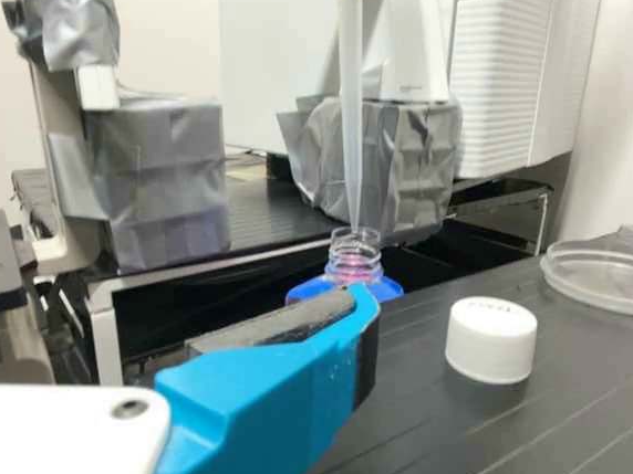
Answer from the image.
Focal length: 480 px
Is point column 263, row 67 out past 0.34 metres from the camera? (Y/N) Y
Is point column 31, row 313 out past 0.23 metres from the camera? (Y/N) Y
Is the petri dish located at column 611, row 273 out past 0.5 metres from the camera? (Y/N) N
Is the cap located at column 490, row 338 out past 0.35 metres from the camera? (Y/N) N
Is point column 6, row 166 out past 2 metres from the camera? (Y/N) N
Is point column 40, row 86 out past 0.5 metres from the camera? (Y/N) N
